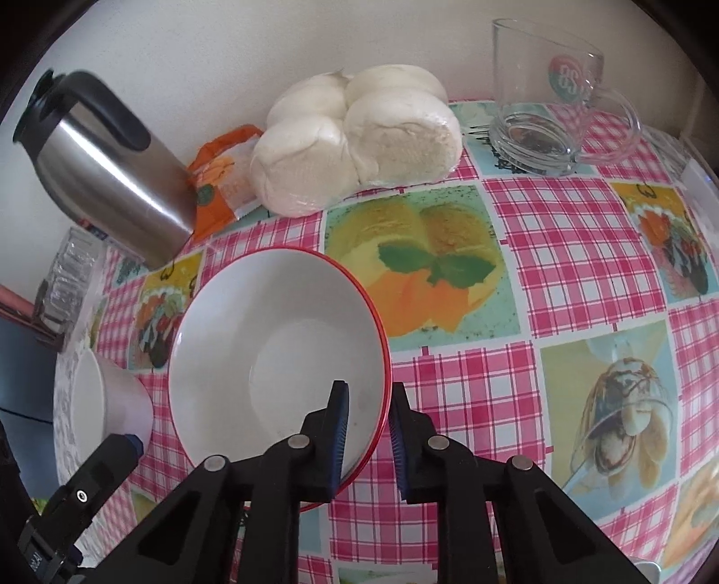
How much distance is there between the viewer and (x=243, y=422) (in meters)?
0.142

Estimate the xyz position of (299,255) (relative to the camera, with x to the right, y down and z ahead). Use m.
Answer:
(-0.028, -0.026, 0.115)

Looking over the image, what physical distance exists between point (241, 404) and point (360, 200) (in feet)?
0.531

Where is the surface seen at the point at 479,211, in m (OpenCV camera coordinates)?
(0.077, -0.071, 0.165)

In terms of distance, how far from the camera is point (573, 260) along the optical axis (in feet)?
0.446

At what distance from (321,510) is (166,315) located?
0.729ft

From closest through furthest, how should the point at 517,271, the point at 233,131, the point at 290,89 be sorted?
the point at 517,271 → the point at 290,89 → the point at 233,131

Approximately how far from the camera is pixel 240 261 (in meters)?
0.120

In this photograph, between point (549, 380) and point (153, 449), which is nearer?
point (549, 380)

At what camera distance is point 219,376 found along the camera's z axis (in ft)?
0.455

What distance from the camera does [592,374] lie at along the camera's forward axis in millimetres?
114

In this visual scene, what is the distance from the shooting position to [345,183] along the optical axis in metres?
0.173

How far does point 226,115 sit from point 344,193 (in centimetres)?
22.9

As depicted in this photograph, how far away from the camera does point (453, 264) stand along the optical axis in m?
0.158

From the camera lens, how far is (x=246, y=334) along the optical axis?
0.149 meters

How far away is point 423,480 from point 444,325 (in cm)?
9.6

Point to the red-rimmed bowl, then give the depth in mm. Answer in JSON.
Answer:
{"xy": [270, 351], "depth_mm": 159}

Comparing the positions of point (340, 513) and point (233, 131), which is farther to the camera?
point (233, 131)
